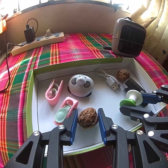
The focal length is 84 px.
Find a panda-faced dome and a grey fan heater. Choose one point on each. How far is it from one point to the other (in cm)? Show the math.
Panda-faced dome: pixel (80, 85), depth ≈ 14.0 cm
Grey fan heater: pixel (128, 37), depth ≈ 20.0 cm
Gap across the image ≈ 20.4 cm
Depth gap = 20.0 - 14.0 = 6.0 cm
Distance = √(gap across the image² + depth gap²) = √(20.4² + 6.0²) = 21.3 cm
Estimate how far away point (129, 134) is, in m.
0.07
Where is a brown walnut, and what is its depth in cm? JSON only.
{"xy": [88, 117], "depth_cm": 9.8}
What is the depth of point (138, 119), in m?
0.09
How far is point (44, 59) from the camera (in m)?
0.21
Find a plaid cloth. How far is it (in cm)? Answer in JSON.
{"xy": [67, 51], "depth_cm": 24.2}
